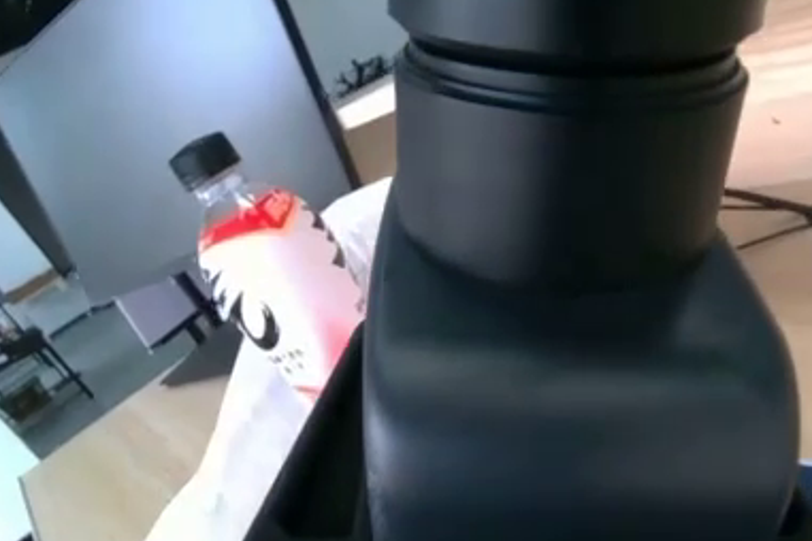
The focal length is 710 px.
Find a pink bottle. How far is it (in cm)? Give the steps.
Location: (286, 292)
Edges: (218, 303), (313, 211)
Span in the image = sqrt((313 - 218)^2 + (303 - 211)^2) = 132 px
Physical span: about 6.3 cm
Distance from the camera = focal length * physical span / span in the image = 710 * 6.3 / 132 = 33.9 cm
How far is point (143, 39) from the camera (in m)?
0.64
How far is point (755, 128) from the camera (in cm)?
46.3
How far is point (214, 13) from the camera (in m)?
0.59
